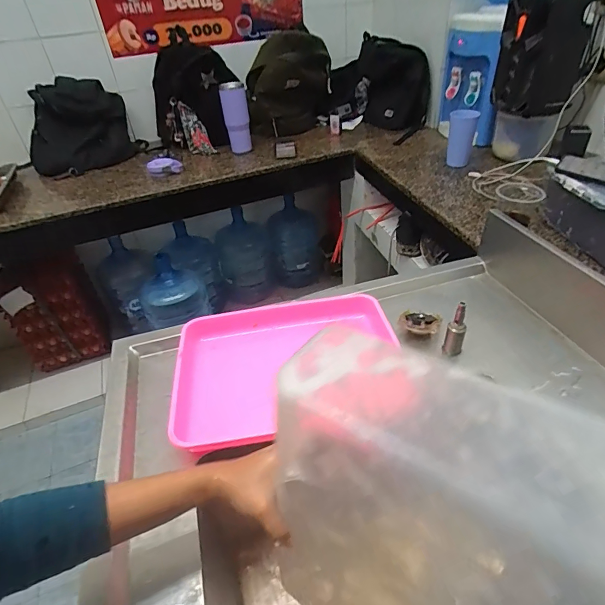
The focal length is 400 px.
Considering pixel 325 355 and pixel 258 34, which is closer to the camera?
pixel 325 355

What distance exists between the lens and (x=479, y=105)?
1300mm

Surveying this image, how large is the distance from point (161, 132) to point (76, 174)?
419 mm

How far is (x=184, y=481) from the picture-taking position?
0.375 meters

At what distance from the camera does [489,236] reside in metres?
0.786

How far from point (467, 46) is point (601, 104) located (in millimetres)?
428

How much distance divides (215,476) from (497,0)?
1.573 meters

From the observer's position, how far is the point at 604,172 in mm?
784

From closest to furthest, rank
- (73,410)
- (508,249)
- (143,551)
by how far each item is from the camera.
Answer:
(143,551), (508,249), (73,410)

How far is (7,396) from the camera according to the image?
1667 mm

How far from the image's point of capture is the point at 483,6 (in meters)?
1.253

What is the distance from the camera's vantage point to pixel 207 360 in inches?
27.50

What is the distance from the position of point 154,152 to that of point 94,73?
1.516 ft

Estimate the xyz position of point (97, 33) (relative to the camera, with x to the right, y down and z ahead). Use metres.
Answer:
(-0.739, -0.970, 1.425)

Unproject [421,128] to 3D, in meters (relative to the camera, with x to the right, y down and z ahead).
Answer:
(0.453, -0.663, 1.501)

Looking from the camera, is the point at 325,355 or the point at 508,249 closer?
the point at 325,355

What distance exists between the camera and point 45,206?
3.965 feet

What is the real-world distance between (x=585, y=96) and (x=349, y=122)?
860 mm

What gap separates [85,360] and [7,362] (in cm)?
36.1

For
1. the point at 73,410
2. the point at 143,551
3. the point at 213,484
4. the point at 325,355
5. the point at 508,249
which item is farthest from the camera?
the point at 73,410

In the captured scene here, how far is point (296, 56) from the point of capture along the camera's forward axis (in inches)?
54.44

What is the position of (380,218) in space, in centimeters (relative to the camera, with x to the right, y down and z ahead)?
(27.6, -29.8, 140.3)

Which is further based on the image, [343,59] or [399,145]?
[343,59]
